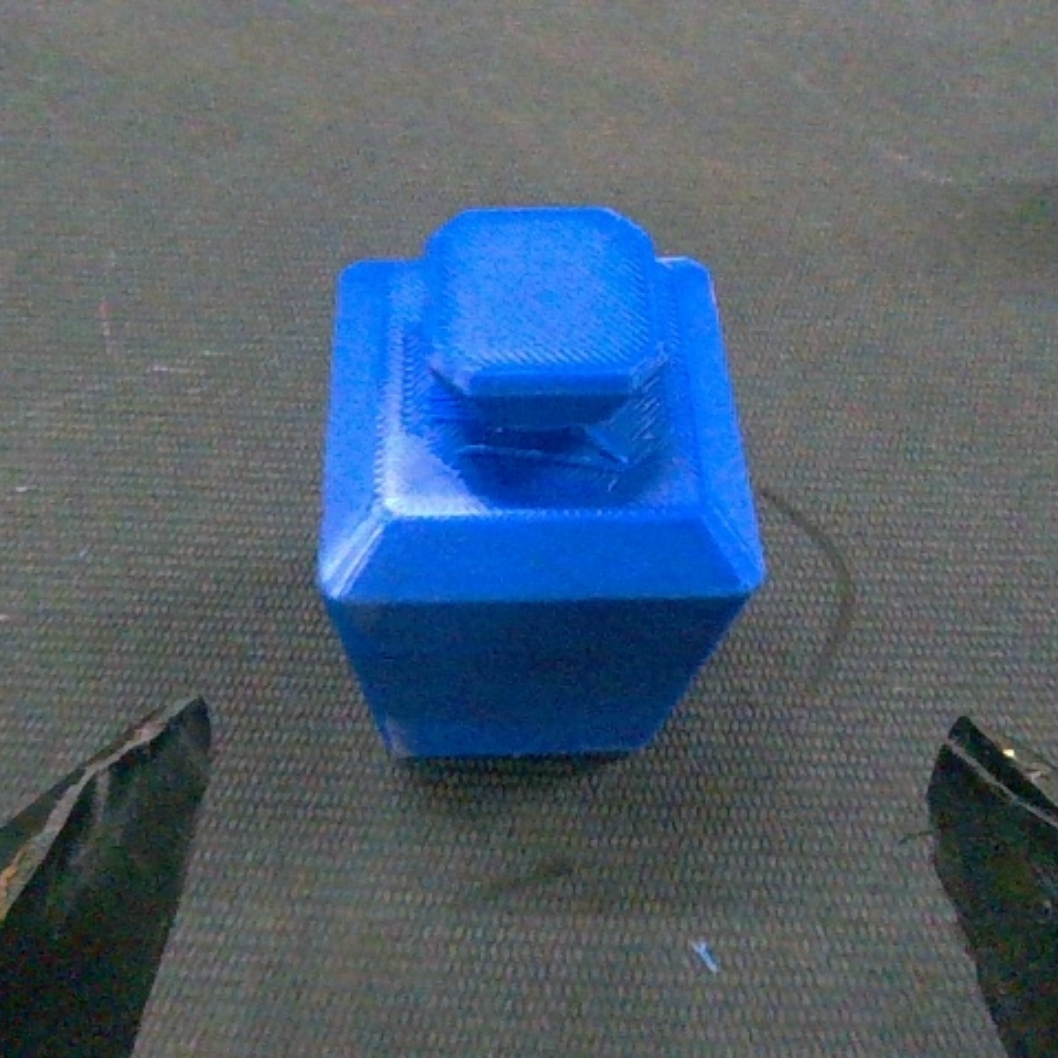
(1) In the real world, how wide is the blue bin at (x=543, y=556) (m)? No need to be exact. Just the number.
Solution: 0.05
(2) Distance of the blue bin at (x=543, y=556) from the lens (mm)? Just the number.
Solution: 92
